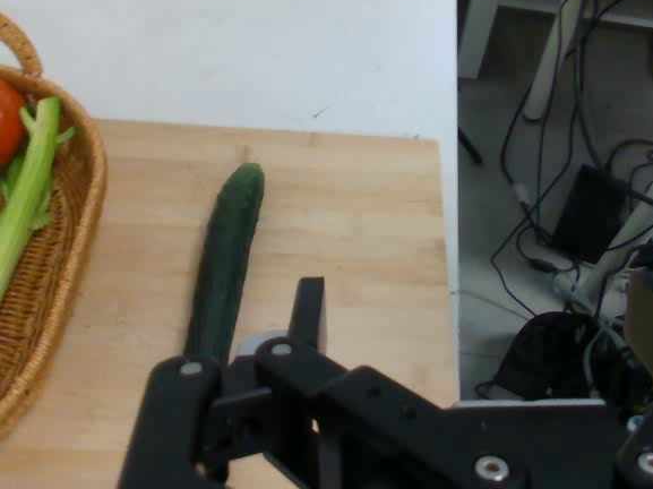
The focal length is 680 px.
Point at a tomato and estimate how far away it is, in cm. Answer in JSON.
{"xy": [10, 120], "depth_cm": 55.8}
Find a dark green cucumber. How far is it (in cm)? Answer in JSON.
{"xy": [228, 264], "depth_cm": 55.0}
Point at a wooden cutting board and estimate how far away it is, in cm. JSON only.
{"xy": [351, 240], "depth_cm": 61.3}
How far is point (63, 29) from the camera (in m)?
0.752
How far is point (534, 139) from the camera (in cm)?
157.8
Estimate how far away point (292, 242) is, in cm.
60.6
